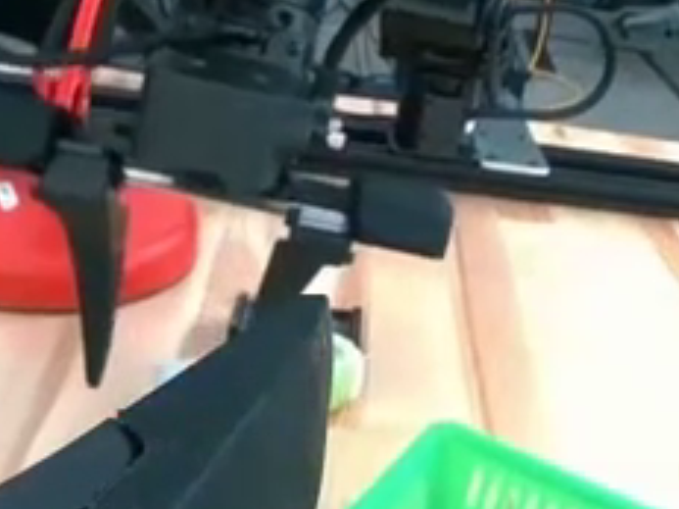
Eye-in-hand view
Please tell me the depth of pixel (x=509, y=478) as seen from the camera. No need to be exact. About 13 inches.
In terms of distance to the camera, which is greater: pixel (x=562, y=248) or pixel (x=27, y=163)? Pixel (x=562, y=248).
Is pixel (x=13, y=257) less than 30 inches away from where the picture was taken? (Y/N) Y.
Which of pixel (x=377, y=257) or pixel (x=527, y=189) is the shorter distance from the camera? Pixel (x=377, y=257).
